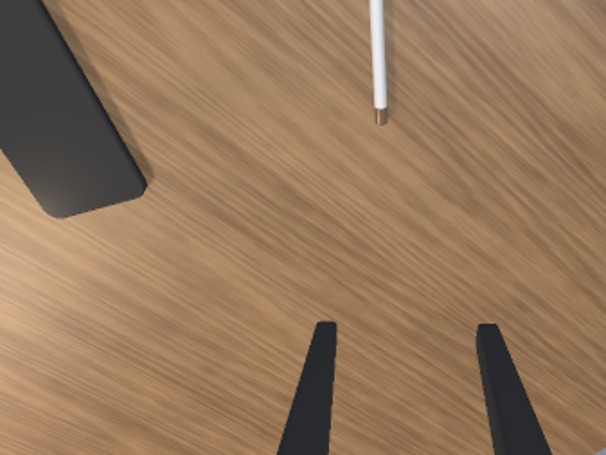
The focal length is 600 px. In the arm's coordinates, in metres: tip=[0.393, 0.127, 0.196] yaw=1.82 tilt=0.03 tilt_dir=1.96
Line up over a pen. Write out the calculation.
Pen: pixel (376, 24)
Spot straight below the gripper: (376, 28)
Error right in the image ≈ 0.001 m
Error up in the image ≈ 0.003 m
Image right, in the arm's axes = (cos(yaw), sin(yaw)) = (cos(1.82), sin(1.82)) = (-0.247, 0.969)
Image up, in the arm's axes = (-sin(yaw), cos(yaw)) = (-0.969, -0.247)
Move = error right * image right + error up * image up = 0.001 * (-0.247, 0.969) + 0.003 * (-0.969, -0.247) = (-0.003, 0.000) m
Target = tip + move = (0.393, 0.127) + (-0.003, 0.000) = (0.390, 0.127) m
Distance to move = sqrt((-0.003)^2 + 0.000^2) = 0.003 m
Lined up to begin with (within 0.02 m)? 0.003 < 0.02, so yes
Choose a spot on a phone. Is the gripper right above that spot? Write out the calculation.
Phone: pixel (31, 98)
Spot straight below the gripper: (376, 28)
Error right in the image ≈ -0.220 m
Error up in the image ≈ -0.049 m
Image right, in the arm's axes = (cos(yaw), sin(yaw)) = (cos(1.82), sin(1.82)) = (-0.247, 0.969)
Image up, in the arm's axes = (-sin(yaw), cos(yaw)) = (-0.969, -0.247)
Move = error right * image right + error up * image up = -0.220 * (-0.247, 0.969) + (-0.049) * (-0.969, -0.247) = (0.102, -0.201) m
Target = tip + move = (0.393, 0.127) + (0.102, -0.201) = (0.495, -0.074) m
Distance to move = sqrt(0.102^2 + (-0.201)^2) = 0.225 m
Lined up (within 0.02 m)? 0.225 >= 0.02, so no
